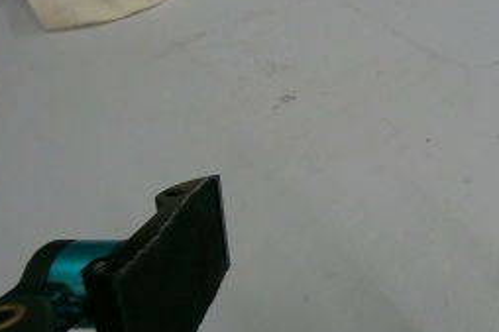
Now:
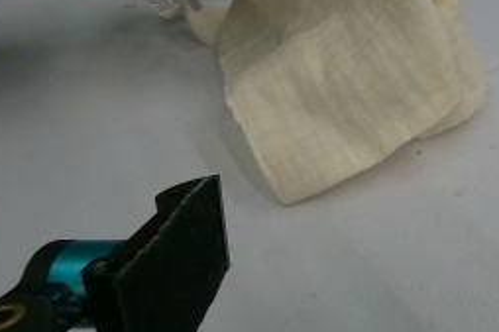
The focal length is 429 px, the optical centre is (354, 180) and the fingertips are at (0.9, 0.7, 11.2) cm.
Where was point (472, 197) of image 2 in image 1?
[479, 183]
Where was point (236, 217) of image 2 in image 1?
[238, 210]
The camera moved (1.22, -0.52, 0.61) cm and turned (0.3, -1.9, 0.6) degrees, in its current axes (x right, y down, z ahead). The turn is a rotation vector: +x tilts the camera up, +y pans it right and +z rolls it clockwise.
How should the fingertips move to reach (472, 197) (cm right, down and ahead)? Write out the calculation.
Match in image 1: (479, 183)
Lens distortion: small
Without the rotation = (479, 183) rotated by (-0.3, 1.9, -0.6) degrees = (495, 184)
Shift in x = 495 - 472 = 23 px
Pixels from centre = 495 - 354 = 141 px
Depth = (focal length × move right - pixels from centre × move ahead) / shift = (429 × 1.22 - 141 × 0.61) / 23 = (523.38 - 86.01) / 23 = 437.37 / 23 = 19.0 cm
Right of the camera = (x - centre x) × depth / focal length = (472 - 354) × 19.0 / 429 = 5.2 cm
Down from the camera = (y - centre y) × depth / focal length = (197 - 180) × 19.0 / 429 = 0.8 cm
From the fingertips = (right, down, depth) - fingertips = (5.2, 0.8, 19.0) - (0.9, 0.7, 11.2) = (4.3, 0.1, 7.8) cm
Is that point where the fingertips would close? no
